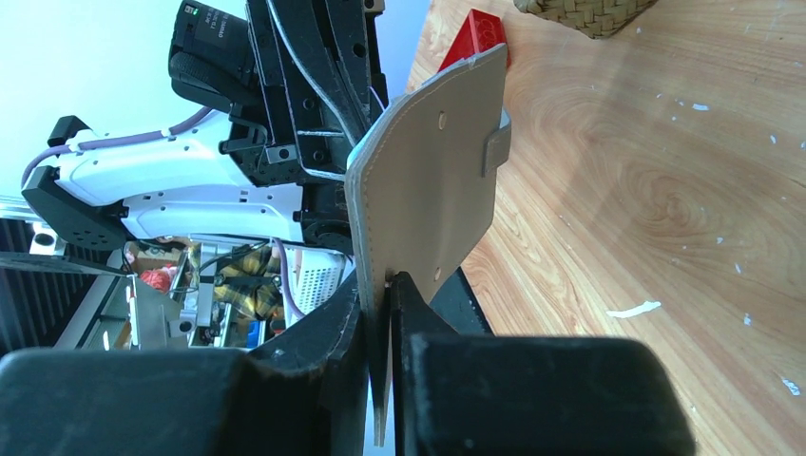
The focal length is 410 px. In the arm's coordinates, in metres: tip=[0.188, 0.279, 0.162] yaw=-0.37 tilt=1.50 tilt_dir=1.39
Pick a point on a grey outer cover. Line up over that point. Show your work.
Grey outer cover: pixel (429, 180)
Spot straight below the gripper: (675, 313)
Error right in the picture: about 0.022 m (measured parallel to the ground, though from here the point appears left of the landing spot)
Error up in the picture: about 0.030 m
Picture right, in the arm's axes = (cos(yaw), sin(yaw)) = (cos(-0.37), sin(-0.37)) = (0.932, -0.362)
Picture up, in the arm's axes = (-sin(yaw), cos(yaw)) = (0.362, 0.932)
Move = error right * picture right + error up * picture up = 0.022 * (0.932, -0.362) + 0.030 * (0.362, 0.932) = (0.031, 0.020) m
New position = tip + move = (0.188, 0.279) + (0.031, 0.020) = (0.219, 0.299) m
Length of the move = sqrt(0.031^2 + 0.020^2) = 0.037 m
Lined up already (within 0.02 m)? 0.037 >= 0.02, so no
